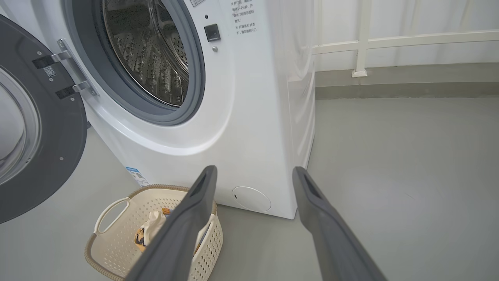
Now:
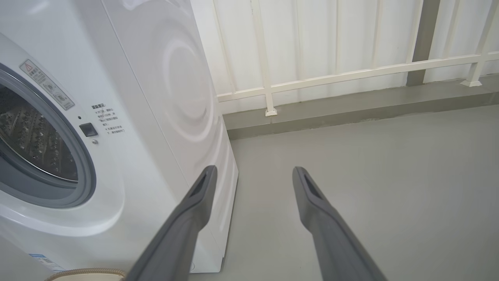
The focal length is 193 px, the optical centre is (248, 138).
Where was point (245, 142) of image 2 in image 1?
[324, 103]
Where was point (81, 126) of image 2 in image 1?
[205, 28]
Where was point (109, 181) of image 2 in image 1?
[217, 99]
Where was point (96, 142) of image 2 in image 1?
[216, 49]
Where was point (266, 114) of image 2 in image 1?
[354, 74]
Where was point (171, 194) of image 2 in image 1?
[282, 119]
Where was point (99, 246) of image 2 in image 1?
[189, 168]
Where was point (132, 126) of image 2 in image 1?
[267, 24]
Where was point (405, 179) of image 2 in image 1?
out of view
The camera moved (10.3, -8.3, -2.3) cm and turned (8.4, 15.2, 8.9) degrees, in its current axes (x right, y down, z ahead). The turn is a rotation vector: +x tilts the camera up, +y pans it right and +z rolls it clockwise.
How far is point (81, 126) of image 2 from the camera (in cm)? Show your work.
Match in image 1: (205, 28)
Lens distortion: too large to triangulate
Depth by eye: about 28.9 cm
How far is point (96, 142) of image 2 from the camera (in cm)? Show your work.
Match in image 1: (216, 49)
Lens distortion: small
Corrected for the turn = (216, 49) rotated by (-8.4, -15.2, -8.9) degrees = (151, 85)
Disparity in y = 85 - 142 = -57 px
Pixels from centre = 85 - 138 = -53 px
Depth = (focal length * move down - pixels from centre * move ahead) / disparity = (193 * (-8.3) - (-53) * (-2.3)) / (-57) = (-1601.9 - 121.9) / (-57) = -1723.8 / (-57) = 30.2 cm
